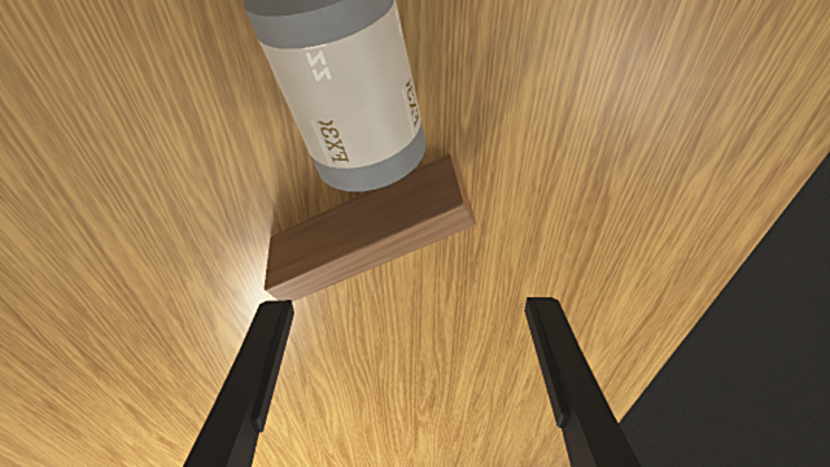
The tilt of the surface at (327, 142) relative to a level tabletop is 28 deg.
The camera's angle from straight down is 47 deg.
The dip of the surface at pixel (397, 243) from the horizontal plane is 0 deg.
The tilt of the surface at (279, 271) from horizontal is 90 deg.
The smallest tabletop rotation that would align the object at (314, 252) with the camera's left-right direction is 26 deg.
